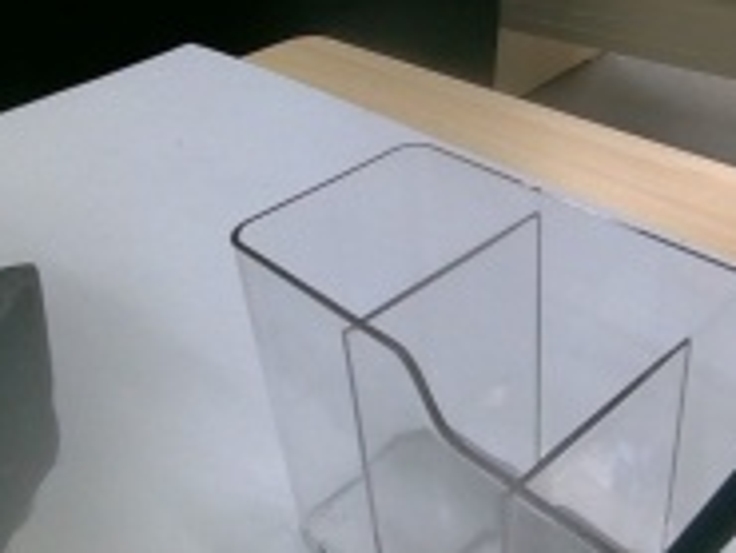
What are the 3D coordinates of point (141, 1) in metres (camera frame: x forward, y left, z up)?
(0.866, 0.229, 0.278)

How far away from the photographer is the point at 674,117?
72.04 inches

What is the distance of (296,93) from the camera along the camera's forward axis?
0.514 m

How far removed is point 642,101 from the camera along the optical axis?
1.909m

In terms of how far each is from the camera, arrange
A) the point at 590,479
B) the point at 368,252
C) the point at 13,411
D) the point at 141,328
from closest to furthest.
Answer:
the point at 13,411 < the point at 590,479 < the point at 368,252 < the point at 141,328

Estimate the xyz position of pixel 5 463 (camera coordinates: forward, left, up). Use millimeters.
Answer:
(75, 31, -16)

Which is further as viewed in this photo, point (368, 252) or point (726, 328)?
point (368, 252)

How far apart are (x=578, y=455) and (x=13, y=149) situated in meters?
0.419

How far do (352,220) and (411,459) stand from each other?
2.70 inches

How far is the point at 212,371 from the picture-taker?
314 millimetres

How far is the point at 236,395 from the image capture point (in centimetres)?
30.2

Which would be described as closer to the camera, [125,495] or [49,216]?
[125,495]

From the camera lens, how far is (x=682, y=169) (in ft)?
1.429

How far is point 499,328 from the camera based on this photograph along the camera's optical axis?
0.209m

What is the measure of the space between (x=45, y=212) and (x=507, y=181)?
0.951ft

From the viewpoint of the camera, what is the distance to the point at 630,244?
0.183 meters

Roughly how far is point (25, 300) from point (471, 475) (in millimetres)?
98

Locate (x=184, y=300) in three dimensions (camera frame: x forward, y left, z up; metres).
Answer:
(0.353, 0.074, -0.009)

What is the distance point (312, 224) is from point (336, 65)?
16.48 inches

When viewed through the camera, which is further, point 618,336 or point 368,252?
point 368,252

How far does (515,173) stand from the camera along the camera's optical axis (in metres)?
0.453

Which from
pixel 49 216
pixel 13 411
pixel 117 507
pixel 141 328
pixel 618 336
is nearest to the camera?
pixel 13 411

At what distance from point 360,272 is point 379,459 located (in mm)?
57
